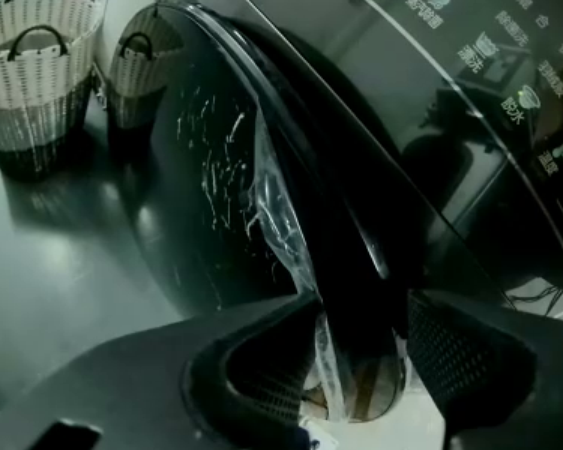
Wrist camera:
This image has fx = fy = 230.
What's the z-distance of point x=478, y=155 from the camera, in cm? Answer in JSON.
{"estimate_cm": 6.6}
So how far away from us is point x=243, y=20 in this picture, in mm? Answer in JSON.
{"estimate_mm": 111}
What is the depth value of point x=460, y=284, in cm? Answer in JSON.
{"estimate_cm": 10.0}
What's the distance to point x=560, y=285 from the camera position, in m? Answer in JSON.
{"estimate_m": 0.062}
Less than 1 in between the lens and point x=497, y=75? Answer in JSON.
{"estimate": false}
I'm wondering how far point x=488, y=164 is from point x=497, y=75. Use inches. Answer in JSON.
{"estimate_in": 1.5}
